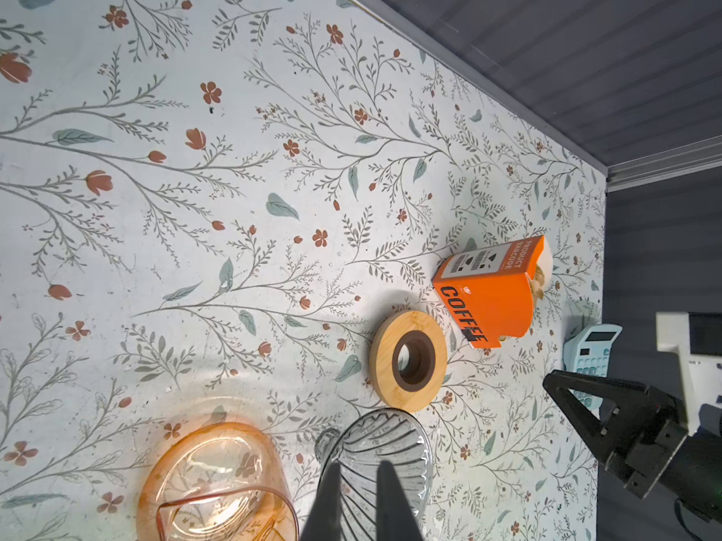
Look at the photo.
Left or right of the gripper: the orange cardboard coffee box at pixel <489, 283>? right
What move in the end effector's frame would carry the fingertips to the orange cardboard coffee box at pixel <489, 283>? 0.138 m right, 0.060 m down, 0.247 m forward
